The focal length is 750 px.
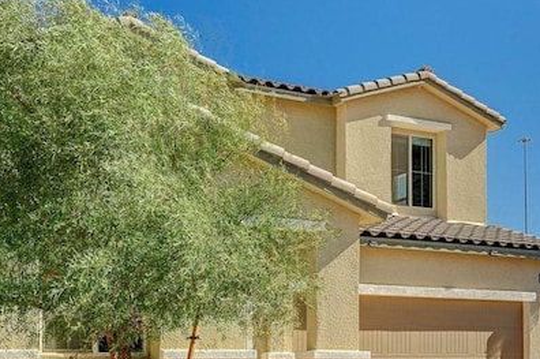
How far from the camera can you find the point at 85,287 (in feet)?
20.0

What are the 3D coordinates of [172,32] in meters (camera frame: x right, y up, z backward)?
(-1.01, 1.52, -7.87)

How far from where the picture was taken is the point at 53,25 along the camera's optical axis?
7082 millimetres

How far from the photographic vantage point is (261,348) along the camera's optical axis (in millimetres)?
12906

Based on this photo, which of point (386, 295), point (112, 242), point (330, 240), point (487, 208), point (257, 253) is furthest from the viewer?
point (487, 208)

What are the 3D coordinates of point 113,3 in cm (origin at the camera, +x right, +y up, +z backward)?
(-161, 181, -786)

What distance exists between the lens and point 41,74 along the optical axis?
6.72 metres

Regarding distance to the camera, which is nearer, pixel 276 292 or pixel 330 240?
pixel 276 292

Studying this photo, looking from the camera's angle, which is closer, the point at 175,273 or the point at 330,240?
the point at 175,273

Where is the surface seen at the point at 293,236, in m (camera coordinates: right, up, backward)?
(0.27, -0.65, -8.48)

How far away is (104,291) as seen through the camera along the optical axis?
20.4ft

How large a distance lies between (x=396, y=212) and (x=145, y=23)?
1088 cm

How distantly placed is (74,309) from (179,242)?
1043 mm

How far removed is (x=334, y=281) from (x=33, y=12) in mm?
7069

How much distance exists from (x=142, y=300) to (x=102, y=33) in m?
2.56

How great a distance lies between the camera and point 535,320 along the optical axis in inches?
677

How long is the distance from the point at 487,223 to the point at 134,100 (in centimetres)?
1362

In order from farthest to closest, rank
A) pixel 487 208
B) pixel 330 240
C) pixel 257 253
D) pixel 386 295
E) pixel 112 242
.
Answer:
pixel 487 208
pixel 386 295
pixel 330 240
pixel 257 253
pixel 112 242

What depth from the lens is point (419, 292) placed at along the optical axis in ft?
51.5

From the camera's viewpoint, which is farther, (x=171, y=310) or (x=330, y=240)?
(x=330, y=240)

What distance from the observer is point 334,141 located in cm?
1724

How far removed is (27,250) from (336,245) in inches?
271

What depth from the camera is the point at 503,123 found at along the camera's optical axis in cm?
1902
